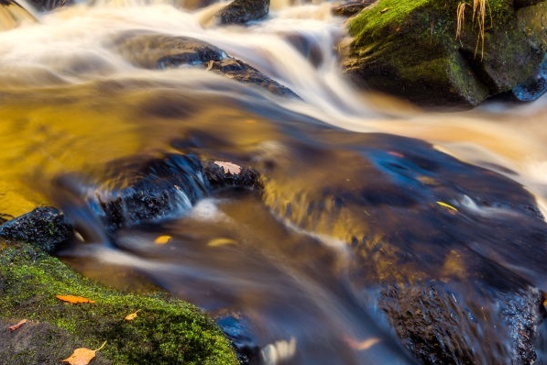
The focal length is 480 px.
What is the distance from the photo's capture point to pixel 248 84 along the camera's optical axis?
18.4ft

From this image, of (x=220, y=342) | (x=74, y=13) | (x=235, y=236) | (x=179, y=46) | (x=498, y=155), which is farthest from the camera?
(x=74, y=13)

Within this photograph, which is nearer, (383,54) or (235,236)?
(235,236)

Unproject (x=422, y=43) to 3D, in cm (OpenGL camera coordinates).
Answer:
(175, 163, -554)

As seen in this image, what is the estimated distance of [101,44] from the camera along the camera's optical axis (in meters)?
6.48

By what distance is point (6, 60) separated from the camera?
18.7 ft

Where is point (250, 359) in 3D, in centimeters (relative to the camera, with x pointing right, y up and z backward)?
(-11, -83, -233)

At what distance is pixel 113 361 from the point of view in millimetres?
1683

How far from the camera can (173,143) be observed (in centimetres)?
388

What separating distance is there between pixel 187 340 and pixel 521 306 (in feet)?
5.72

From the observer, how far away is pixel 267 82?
5.75 m

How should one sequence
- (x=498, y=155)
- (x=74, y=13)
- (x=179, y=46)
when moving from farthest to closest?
(x=74, y=13) → (x=179, y=46) → (x=498, y=155)

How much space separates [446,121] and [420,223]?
300cm

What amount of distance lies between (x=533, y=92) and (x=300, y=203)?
453 cm

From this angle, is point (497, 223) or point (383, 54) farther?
point (383, 54)

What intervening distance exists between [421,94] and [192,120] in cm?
294

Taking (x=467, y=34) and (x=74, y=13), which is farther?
(x=74, y=13)

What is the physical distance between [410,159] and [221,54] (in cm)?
294

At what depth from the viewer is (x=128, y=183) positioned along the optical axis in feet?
10.7

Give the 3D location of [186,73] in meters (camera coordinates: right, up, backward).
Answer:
(-1.04, 1.30, -5.70)

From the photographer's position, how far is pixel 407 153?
4320 millimetres

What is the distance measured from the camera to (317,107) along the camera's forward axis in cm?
594

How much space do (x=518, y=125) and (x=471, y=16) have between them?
62.9 inches
